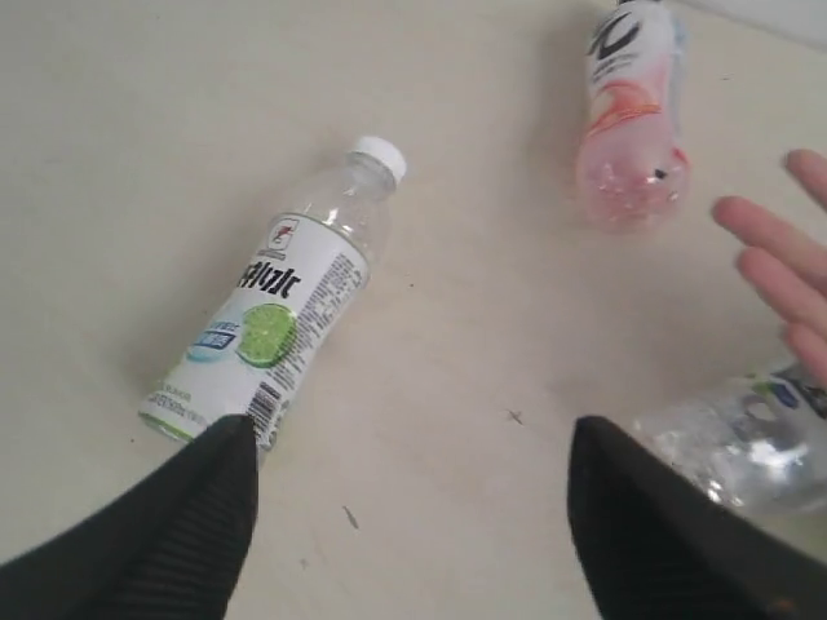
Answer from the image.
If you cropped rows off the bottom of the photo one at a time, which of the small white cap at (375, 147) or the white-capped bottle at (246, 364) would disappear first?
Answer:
The white-capped bottle.
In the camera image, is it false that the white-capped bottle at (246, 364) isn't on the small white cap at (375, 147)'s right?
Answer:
No.
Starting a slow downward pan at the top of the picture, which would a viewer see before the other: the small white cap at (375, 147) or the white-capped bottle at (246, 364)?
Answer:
The small white cap.
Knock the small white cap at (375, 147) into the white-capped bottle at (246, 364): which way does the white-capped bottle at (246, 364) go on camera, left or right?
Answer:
Left.
